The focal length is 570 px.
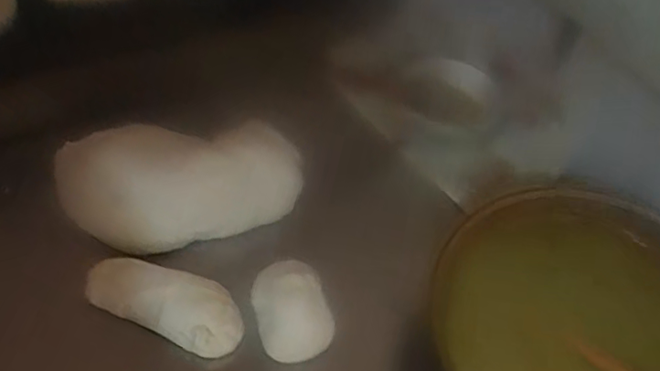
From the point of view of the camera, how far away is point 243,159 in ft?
1.713

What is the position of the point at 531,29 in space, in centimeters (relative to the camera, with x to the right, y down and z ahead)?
(30.4, -23.5, 85.8)

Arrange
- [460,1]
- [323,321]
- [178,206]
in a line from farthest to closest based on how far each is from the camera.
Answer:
[460,1] > [178,206] > [323,321]

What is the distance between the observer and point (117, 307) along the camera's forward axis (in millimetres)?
473

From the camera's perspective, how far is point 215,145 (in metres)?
0.530

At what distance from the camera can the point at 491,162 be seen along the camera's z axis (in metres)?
0.637

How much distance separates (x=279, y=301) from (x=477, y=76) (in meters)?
0.356

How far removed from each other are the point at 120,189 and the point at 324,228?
0.220 metres

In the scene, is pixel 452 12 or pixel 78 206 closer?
pixel 78 206

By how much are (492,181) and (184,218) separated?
0.346m

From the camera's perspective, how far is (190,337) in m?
0.453

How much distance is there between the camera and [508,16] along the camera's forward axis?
0.845 metres

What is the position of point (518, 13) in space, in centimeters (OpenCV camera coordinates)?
(27.4, -25.0, 82.7)

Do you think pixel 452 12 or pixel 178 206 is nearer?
pixel 178 206

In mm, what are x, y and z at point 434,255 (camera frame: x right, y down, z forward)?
(100, 67, 545)

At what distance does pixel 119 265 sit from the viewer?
46.7cm

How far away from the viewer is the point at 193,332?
45.0 centimetres

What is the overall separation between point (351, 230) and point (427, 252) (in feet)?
0.304

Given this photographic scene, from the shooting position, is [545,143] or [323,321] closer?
[323,321]

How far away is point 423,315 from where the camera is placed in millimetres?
532

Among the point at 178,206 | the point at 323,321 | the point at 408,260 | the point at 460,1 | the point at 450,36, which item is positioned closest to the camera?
the point at 323,321

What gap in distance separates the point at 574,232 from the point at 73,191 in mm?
447

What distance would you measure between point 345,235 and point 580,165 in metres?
0.258
